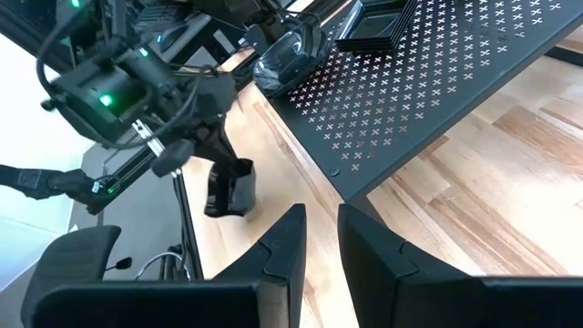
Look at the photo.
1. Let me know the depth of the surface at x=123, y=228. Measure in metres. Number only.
2.135
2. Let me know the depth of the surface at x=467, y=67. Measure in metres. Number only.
0.232
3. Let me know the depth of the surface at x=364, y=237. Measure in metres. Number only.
0.077
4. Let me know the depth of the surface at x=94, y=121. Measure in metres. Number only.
0.301
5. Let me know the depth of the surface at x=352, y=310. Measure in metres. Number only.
0.326
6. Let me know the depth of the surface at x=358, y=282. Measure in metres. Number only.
0.082
